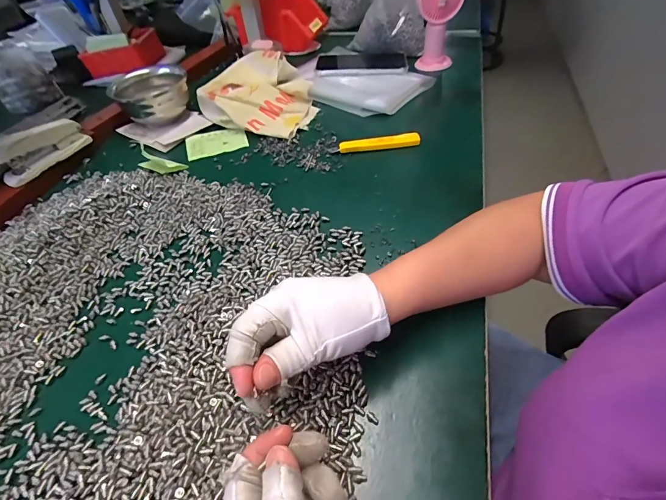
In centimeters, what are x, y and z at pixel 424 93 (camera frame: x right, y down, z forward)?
(15.3, -26.0, 59.5)

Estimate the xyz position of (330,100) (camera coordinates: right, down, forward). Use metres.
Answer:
(-0.005, -0.255, 0.608)

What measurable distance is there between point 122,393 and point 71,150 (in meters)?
0.42

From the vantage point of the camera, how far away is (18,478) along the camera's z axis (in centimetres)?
26.6

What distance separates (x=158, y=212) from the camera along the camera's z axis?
0.46 m

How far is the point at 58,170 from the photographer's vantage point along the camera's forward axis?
527 mm

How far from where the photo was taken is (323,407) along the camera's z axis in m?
0.28

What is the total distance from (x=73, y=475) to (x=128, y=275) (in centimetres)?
19.7

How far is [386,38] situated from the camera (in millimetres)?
689

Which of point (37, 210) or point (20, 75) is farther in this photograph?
point (20, 75)

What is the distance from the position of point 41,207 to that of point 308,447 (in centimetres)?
50.3

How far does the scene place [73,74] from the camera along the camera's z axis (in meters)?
0.75

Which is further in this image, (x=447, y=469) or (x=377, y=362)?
(x=377, y=362)

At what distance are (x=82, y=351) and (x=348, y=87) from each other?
0.53 metres

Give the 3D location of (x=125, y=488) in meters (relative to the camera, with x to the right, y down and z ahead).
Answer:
(-0.153, 0.175, 0.255)

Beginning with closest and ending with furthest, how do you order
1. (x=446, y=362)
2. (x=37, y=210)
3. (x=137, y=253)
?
1. (x=446, y=362)
2. (x=137, y=253)
3. (x=37, y=210)

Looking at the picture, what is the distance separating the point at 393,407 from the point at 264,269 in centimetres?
19.0

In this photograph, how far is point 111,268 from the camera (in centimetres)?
40.2

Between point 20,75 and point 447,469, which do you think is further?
point 20,75

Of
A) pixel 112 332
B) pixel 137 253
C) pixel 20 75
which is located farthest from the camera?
pixel 20 75

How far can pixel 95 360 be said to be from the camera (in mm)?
329

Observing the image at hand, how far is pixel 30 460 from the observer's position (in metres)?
0.27

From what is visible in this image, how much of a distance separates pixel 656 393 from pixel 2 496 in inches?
17.82
